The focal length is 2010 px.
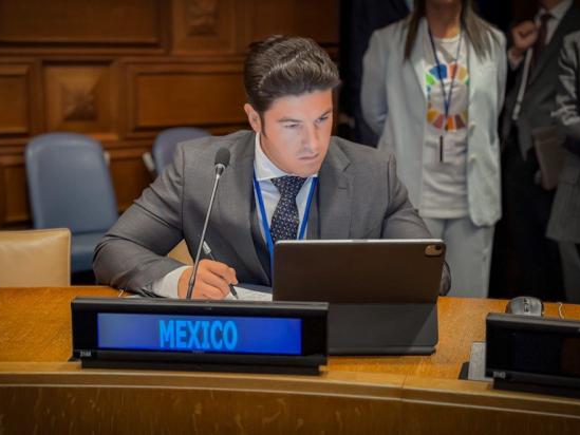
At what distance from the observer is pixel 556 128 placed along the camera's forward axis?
26.0ft

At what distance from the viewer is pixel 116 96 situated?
966cm

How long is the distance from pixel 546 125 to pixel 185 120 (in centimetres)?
219

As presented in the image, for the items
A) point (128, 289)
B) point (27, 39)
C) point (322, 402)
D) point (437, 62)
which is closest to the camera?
point (322, 402)

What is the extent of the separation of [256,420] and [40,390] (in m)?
0.39

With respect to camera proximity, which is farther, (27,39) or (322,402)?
(27,39)

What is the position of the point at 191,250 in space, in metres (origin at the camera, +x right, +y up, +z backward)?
(-0.25, -0.09, -5.14)

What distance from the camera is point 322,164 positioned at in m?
5.00

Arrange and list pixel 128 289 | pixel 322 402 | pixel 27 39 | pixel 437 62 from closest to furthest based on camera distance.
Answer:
1. pixel 322 402
2. pixel 128 289
3. pixel 437 62
4. pixel 27 39

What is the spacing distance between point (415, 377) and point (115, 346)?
0.55 metres

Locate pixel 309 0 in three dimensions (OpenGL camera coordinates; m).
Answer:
(0.10, 1.15, -10.61)

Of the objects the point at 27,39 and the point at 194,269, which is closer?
the point at 194,269

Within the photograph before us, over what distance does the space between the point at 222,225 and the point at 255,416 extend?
1.41 meters

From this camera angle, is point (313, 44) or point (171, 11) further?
point (171, 11)

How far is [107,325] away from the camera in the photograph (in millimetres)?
3630

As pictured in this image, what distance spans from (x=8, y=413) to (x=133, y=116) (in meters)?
6.25

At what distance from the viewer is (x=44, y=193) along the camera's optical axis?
849cm

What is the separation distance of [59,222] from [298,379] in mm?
5108

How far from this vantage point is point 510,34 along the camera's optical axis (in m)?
8.76

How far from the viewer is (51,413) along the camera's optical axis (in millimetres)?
3580

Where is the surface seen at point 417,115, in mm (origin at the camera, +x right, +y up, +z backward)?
(487, 388, -7642)

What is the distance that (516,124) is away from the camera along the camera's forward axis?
8808mm

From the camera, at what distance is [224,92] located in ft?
33.6
